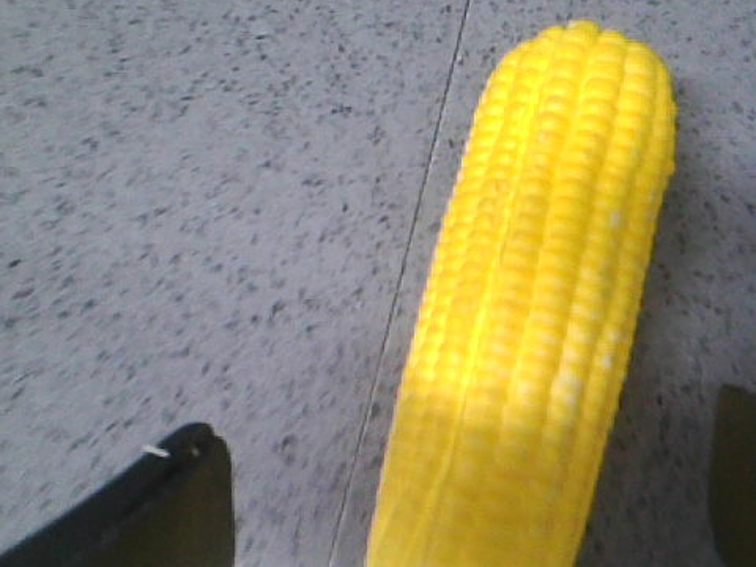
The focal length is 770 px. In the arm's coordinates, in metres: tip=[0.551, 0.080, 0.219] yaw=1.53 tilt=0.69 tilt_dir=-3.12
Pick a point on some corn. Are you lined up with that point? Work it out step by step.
Corn: at (523, 336)
Where the gripper would land, going straight down: (492, 488)
Offset right in the image ≈ 0.008 m
Offset up in the image ≈ 0.030 m
Image right, in the arm's axes = (cos(yaw), sin(yaw)) = (cos(1.53), sin(1.53)) = (0.041, 0.999)
Image up, in the arm's axes = (-sin(yaw), cos(yaw)) = (-0.999, 0.041)
Move = offset right · image right + offset up · image up = 0.008 · (0.041, 0.999) + 0.030 · (-0.999, 0.041) = (-0.030, 0.009) m
Target = tip + move = (0.551, 0.080) + (-0.030, 0.009) = (0.521, 0.089) m
Length of the move = √((-0.030)² + 0.009²) = 0.031 m
Lined up (within 0.02 m)? 0.031 ≥ 0.02, so no
